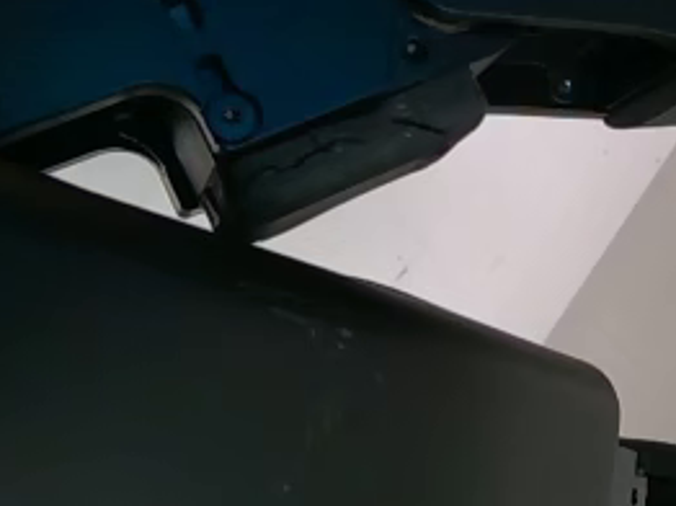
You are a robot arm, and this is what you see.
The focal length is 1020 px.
distance camera to the point at (143, 9) = 8 cm
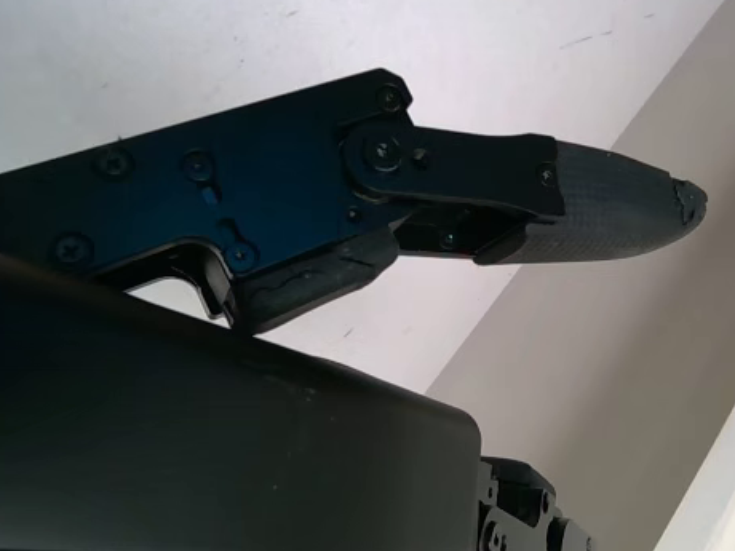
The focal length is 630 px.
distance camera to the point at (0, 2) = 23 cm
